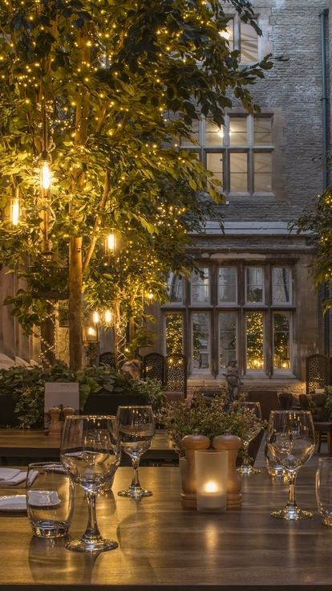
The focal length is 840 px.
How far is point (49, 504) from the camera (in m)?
1.650
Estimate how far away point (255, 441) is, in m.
2.744
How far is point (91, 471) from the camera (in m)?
1.567
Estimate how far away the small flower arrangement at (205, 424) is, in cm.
215.2
